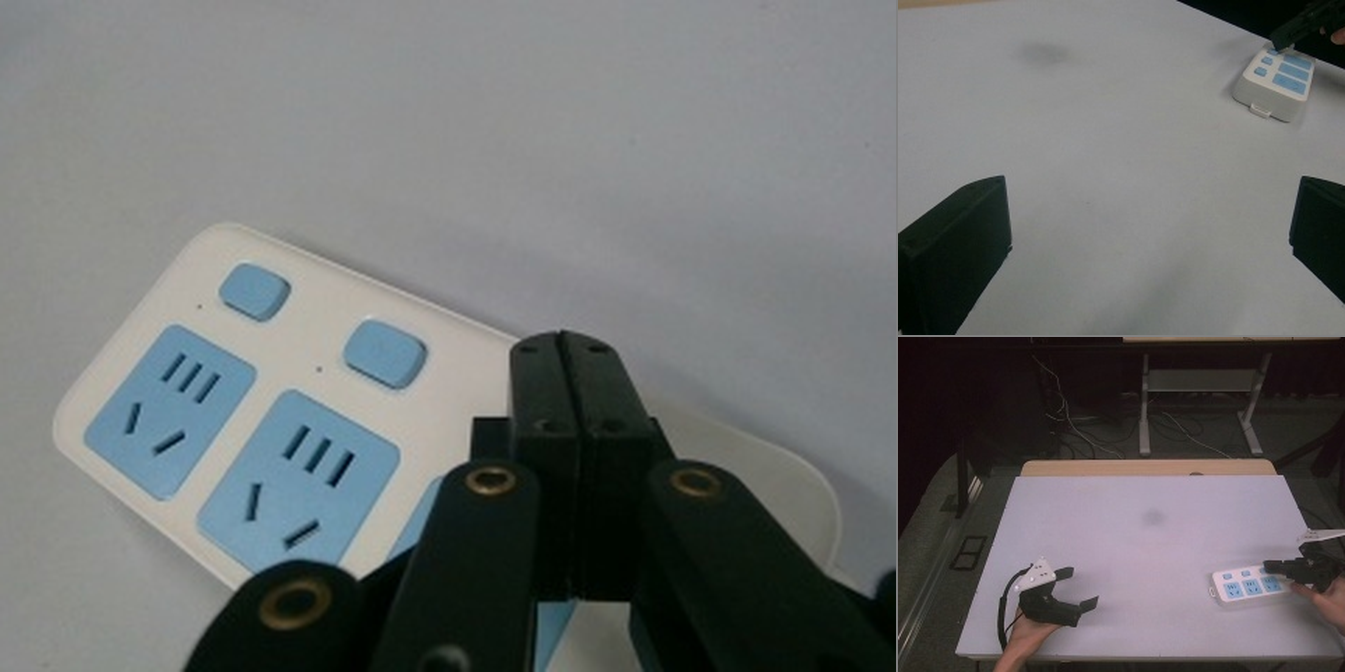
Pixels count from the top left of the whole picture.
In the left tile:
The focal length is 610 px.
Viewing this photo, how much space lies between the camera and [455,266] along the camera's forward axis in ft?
0.573

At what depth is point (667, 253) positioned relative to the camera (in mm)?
155

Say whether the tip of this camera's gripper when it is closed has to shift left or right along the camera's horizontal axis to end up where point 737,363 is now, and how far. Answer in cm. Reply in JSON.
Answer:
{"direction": "right", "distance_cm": 5.0}

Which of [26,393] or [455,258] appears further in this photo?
[26,393]

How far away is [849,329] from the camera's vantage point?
0.433 ft

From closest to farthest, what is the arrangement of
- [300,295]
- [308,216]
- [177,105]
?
1. [300,295]
2. [308,216]
3. [177,105]

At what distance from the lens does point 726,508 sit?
2.46 inches

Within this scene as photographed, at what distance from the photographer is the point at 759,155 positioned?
158 millimetres

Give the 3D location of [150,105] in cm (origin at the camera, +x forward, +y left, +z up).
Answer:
(25.7, 12.1, 9.4)

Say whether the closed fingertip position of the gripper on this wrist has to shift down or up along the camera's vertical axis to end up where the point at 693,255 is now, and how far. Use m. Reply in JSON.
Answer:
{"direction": "up", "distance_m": 0.027}

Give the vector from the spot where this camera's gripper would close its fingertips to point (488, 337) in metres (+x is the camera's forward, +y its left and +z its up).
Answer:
(0.017, 0.009, 0.006)

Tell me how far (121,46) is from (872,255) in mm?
310

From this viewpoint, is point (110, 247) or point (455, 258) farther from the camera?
point (110, 247)

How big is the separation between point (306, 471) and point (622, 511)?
7.4 cm

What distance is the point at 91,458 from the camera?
14.7cm

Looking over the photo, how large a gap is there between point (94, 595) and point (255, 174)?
13.7 centimetres

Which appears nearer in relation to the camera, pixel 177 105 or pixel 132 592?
pixel 132 592

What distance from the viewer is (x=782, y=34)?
0.173 meters

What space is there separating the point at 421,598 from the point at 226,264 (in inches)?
5.05

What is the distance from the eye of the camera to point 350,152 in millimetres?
208

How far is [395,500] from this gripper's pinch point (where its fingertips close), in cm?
3.8

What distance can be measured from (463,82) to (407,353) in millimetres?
118

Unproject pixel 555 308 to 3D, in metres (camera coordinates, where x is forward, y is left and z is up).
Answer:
(0.159, -0.029, 0.007)

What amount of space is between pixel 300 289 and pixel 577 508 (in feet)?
0.317

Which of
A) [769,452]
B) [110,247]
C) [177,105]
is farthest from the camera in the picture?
[177,105]

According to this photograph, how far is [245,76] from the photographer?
24.6 cm

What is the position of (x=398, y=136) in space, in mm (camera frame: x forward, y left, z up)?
(205, 16, 67)
